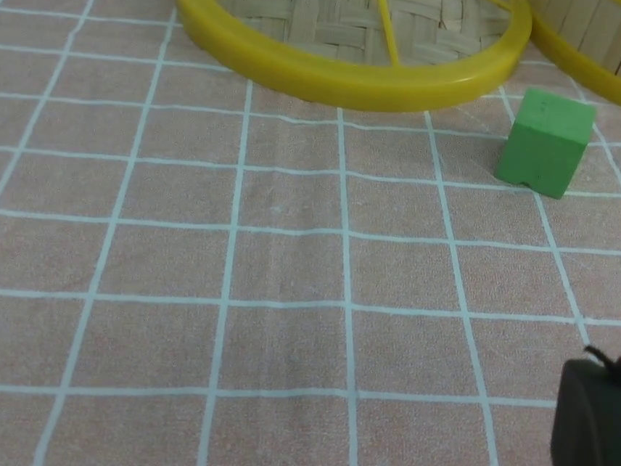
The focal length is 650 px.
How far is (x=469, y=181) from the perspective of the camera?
32.7 centimetres

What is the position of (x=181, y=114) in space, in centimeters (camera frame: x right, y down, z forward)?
(-6.5, -6.0, 33.9)

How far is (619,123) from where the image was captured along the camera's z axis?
0.374m

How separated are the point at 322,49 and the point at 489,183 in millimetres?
117

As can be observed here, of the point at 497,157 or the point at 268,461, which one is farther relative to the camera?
the point at 497,157

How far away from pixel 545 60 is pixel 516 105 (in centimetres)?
6.2

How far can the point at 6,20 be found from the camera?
381 mm

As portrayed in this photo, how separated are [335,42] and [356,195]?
0.334 feet

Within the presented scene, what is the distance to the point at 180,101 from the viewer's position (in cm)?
34.7

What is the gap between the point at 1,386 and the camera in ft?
0.748

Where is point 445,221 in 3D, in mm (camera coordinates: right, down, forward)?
(63, -5, 305)

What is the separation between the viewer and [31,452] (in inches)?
8.40

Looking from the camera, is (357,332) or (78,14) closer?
(357,332)

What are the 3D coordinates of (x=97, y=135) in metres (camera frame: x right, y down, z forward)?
(-0.102, -0.047, 0.322)

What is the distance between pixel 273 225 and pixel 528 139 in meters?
0.128

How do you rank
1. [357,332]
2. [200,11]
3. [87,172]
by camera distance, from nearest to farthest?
[357,332]
[87,172]
[200,11]

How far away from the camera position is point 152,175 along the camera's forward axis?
1.006 feet

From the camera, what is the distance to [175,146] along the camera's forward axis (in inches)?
12.70

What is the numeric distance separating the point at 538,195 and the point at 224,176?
0.156 metres

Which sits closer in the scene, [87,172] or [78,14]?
[87,172]

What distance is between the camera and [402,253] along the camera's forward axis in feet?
0.946

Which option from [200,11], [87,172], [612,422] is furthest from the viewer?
[200,11]

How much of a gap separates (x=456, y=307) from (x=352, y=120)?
12.7cm
